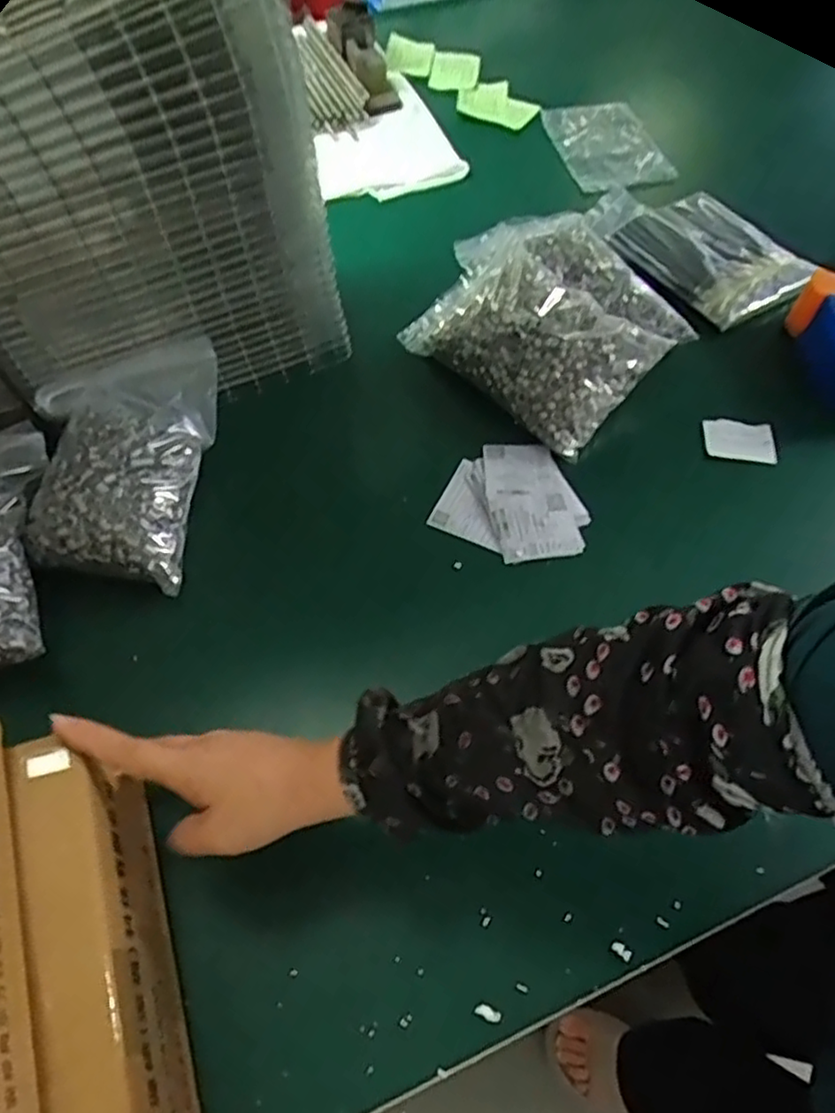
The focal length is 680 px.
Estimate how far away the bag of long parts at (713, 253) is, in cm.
72.0
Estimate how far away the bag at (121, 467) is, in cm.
55.1
